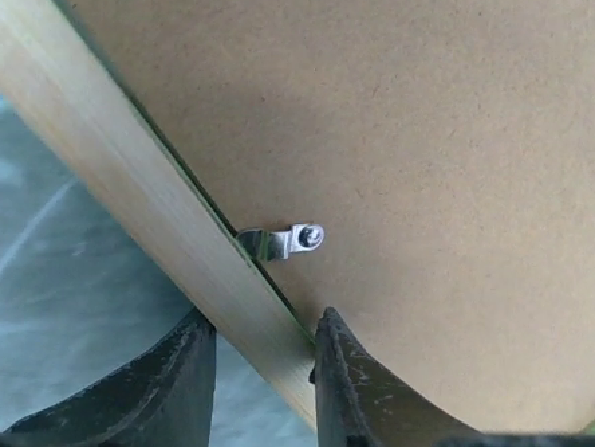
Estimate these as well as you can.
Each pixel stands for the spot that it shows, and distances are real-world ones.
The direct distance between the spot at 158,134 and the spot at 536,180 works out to one hundred six millimetres.
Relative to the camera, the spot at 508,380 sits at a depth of two hundred nine millimetres.
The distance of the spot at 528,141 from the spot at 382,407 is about one hundred millimetres.
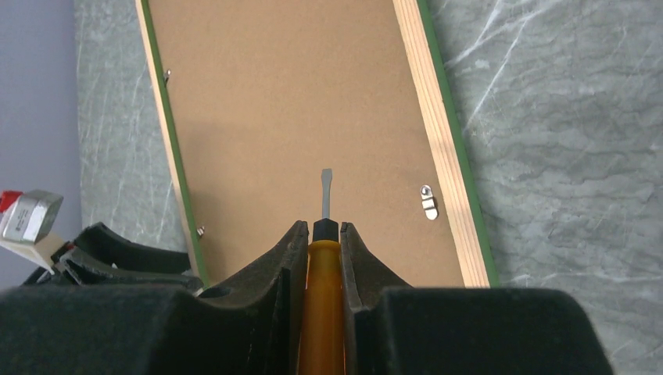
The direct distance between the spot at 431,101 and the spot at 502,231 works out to ninety-four millimetres.
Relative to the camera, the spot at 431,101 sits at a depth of two hundred fifteen millimetres.
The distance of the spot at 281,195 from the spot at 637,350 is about two hundred sixty-two millimetres.
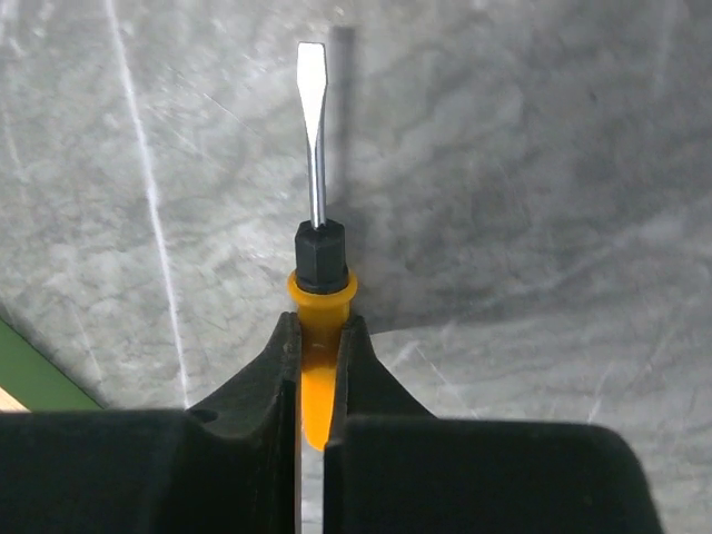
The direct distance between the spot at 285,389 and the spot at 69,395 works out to one hundred sixty millimetres.
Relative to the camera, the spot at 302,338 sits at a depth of one hundred nineteen millimetres.
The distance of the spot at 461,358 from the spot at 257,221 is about seventy-five millimetres.
